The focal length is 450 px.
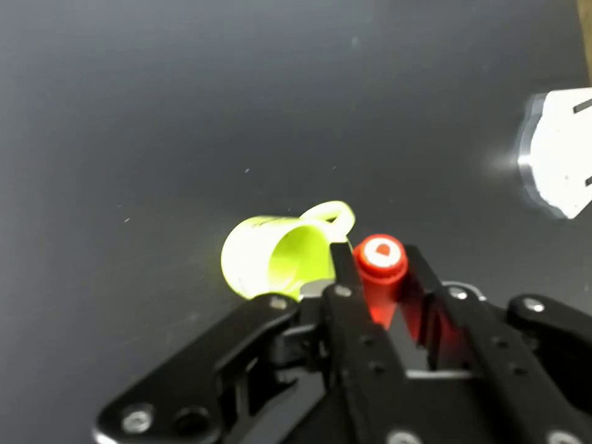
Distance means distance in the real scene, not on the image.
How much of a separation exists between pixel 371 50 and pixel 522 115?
27.3 cm

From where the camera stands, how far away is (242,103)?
1.417ft

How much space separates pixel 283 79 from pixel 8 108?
239 mm

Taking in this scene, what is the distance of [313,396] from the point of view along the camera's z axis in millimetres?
489

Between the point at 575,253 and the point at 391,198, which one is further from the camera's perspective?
the point at 575,253

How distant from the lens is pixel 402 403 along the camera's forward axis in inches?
3.05

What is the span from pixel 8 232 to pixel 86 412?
0.531 ft

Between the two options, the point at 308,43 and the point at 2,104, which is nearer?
the point at 2,104

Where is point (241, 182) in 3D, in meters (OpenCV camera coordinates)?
(-0.053, -0.038, 0.436)

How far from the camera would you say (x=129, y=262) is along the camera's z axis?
0.389 metres

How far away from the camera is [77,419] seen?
0.376 metres

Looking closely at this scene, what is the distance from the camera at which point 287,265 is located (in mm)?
418

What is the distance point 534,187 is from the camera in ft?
2.096

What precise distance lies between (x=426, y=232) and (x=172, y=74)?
0.344 meters

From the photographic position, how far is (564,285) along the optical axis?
71.0 cm

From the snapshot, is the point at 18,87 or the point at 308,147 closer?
the point at 18,87

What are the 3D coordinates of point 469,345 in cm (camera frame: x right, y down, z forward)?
(3.8, 2.7, 9.9)

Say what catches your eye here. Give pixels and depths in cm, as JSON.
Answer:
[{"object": "marker", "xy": [383, 271], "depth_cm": 15.2}]
